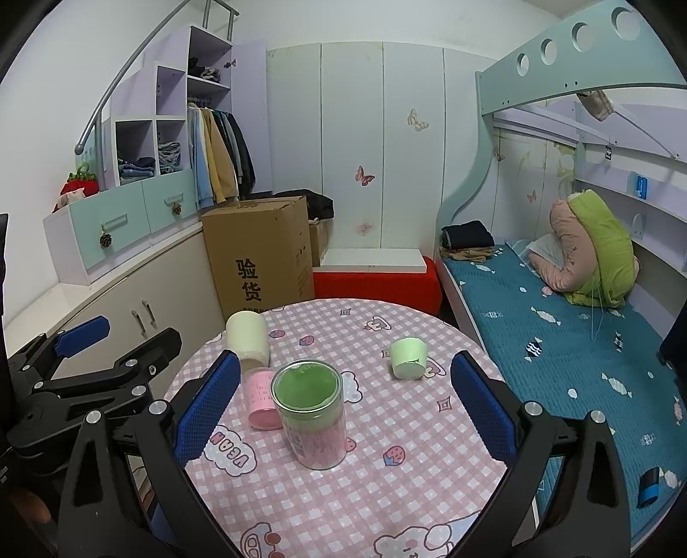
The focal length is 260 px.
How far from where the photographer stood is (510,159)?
1398mm

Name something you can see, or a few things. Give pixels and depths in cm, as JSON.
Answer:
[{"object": "pink cup", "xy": [260, 404], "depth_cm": 29.2}, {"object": "green lid", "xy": [308, 386], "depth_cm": 24.8}, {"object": "cream cup", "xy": [247, 340], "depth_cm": 38.7}, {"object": "pink checked cloth", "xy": [386, 494], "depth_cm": 22.3}, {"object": "small green cup", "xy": [407, 363], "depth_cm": 36.3}]

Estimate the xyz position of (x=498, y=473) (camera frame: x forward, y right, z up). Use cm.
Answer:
(21.6, 19.0, -23.8)

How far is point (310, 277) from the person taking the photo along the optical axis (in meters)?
1.429

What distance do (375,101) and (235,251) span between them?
1228mm

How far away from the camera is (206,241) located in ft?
3.723

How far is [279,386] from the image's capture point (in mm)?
232

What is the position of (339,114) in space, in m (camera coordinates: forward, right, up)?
(1.445, -0.021, 1.037)

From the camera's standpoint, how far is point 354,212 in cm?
172.4

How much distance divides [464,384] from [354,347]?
385mm

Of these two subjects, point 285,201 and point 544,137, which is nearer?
point 285,201

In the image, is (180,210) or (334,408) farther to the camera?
(180,210)

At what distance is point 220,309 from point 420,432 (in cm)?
126.7

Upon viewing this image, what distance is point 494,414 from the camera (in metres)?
0.069

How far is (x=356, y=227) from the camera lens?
5.800 ft

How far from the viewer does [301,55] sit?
1.258 meters

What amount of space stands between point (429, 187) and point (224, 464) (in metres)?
1.730

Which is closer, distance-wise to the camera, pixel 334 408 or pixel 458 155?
pixel 334 408
